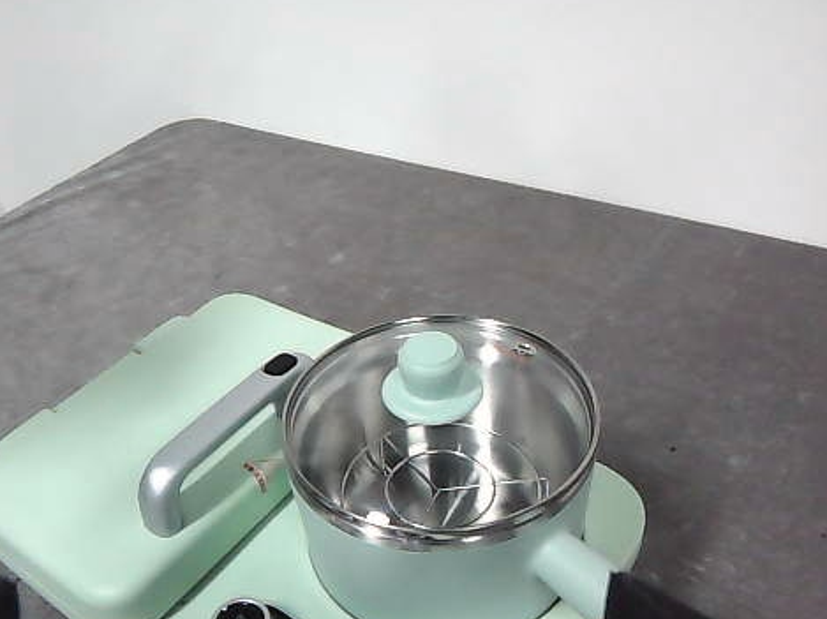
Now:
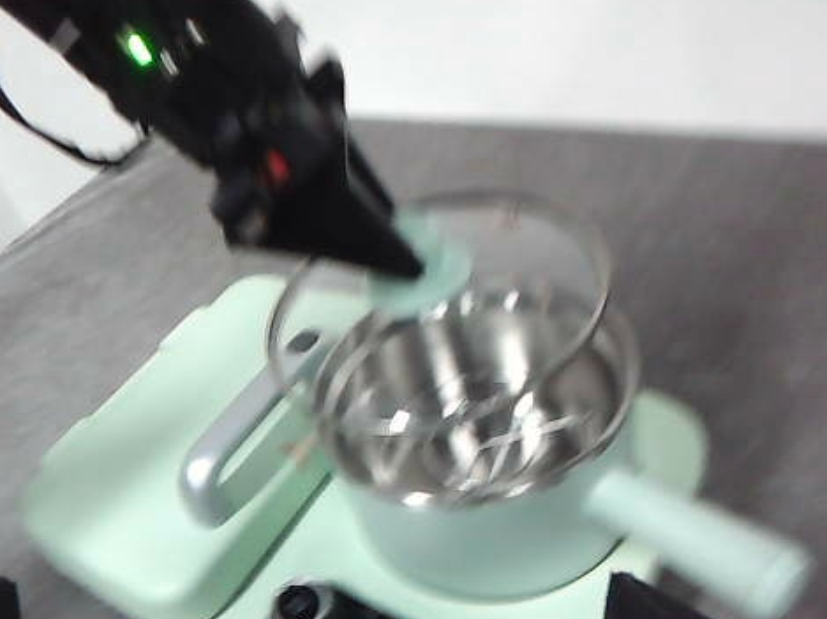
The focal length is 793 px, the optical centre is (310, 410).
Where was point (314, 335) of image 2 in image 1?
[293, 359]
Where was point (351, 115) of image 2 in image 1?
[349, 150]
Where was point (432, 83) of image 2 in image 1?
[430, 134]
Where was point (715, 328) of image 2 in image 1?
[667, 409]
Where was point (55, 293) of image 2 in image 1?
[28, 279]
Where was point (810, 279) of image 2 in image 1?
[761, 375]
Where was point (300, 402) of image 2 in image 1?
[270, 423]
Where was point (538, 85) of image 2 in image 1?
[530, 152]
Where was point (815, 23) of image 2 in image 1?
[796, 135]
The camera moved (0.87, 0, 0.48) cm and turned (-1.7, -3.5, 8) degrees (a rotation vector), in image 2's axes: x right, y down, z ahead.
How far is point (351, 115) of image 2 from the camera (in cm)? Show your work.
In image 1: (349, 150)
Lens distortion: small
Corrected for the turn = (349, 150) rotated by (1.7, 3.5, -8) degrees = (359, 116)
Shift in x = 359 − 351 = 8 px, too small to triangulate
Estimated depth ≈ 94.1 cm
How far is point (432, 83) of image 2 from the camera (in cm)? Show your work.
In image 1: (430, 134)
Lens distortion: small
Corrected for the turn = (430, 134) rotated by (1.7, 3.5, -8) degrees = (439, 87)
Shift in x = 439 − 432 = 7 px, too small to triangulate
Estimated depth ≈ 84.9 cm
